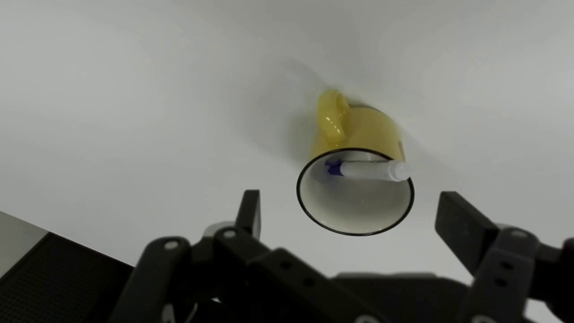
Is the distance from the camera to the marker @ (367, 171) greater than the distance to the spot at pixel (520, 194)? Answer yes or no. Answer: No.
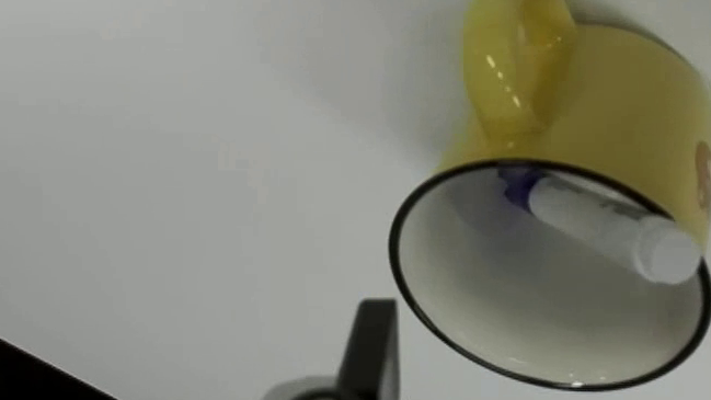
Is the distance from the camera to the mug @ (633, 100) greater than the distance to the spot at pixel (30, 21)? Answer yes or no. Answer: No.
